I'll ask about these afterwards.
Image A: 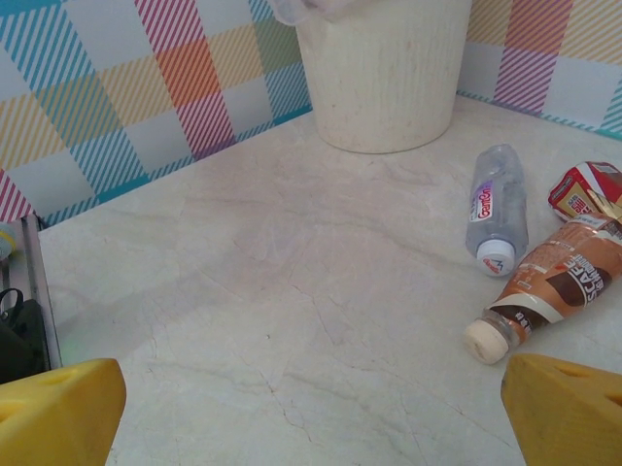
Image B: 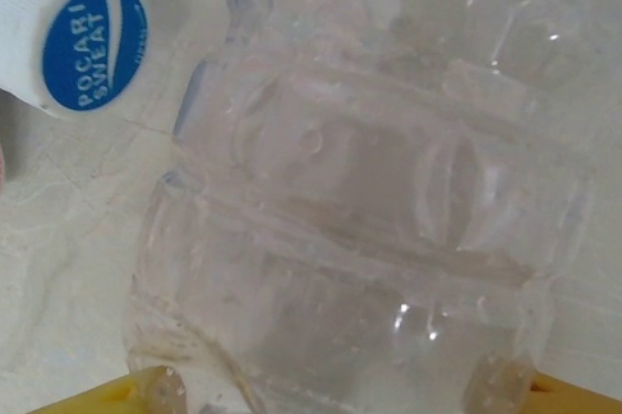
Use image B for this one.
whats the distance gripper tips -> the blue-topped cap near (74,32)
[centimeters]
roughly 7.9cm
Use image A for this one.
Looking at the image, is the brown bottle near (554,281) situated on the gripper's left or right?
right
